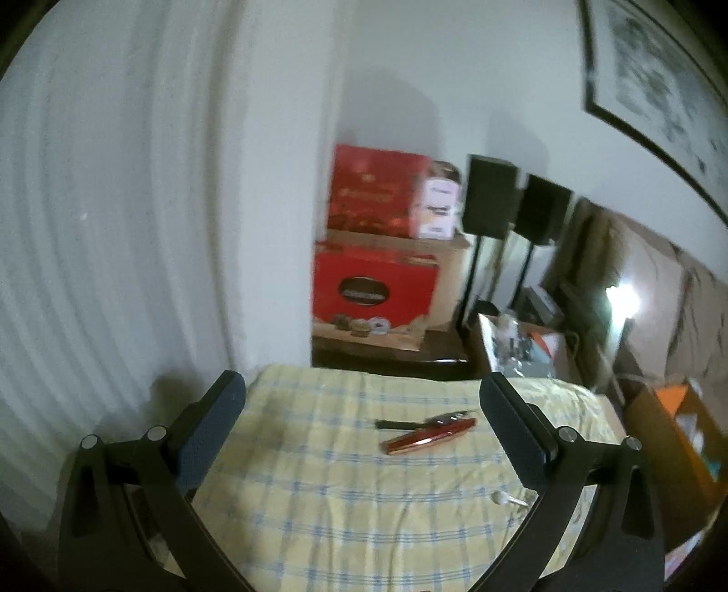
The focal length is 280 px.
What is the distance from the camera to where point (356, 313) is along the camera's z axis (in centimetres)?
66.6

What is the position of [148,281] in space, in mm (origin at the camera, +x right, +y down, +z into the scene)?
(-247, -13, 256)

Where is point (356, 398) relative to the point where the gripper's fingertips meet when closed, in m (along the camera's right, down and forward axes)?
(-0.006, 0.100, 0.210)

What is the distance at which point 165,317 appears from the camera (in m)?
0.289

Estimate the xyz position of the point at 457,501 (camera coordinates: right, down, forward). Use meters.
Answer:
(0.099, 0.215, 0.219)

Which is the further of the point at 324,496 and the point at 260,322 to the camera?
the point at 260,322

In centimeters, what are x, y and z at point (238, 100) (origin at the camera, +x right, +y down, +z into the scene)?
(-12.1, -19.0, 21.0)

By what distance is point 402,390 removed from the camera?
36.0 cm

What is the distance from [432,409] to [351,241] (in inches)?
17.05

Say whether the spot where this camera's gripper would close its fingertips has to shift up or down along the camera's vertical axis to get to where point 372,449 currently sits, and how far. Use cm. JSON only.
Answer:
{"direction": "down", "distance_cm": 13.8}

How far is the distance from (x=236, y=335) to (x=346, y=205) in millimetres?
409

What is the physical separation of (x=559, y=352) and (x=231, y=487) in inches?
35.36

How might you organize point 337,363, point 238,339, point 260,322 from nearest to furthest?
1. point 238,339
2. point 260,322
3. point 337,363

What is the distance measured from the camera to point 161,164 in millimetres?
207

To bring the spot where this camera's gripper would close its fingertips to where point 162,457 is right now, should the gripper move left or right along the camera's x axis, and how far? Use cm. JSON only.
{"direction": "left", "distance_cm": 5.4}

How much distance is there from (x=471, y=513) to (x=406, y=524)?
0.231 ft

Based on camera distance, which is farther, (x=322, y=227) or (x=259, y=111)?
(x=322, y=227)

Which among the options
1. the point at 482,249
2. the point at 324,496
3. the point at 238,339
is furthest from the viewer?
the point at 482,249

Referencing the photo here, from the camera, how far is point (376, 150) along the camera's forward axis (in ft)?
1.907

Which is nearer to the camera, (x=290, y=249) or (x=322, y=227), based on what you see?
(x=290, y=249)

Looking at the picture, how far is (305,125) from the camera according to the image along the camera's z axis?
37.8 cm

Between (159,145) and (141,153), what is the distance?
21mm

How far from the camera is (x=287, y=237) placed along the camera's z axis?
0.429 metres

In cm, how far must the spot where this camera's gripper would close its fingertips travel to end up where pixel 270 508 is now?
20.2

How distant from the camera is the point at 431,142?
89.6 cm

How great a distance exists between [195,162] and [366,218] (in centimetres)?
45.0

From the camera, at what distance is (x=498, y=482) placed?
234 millimetres
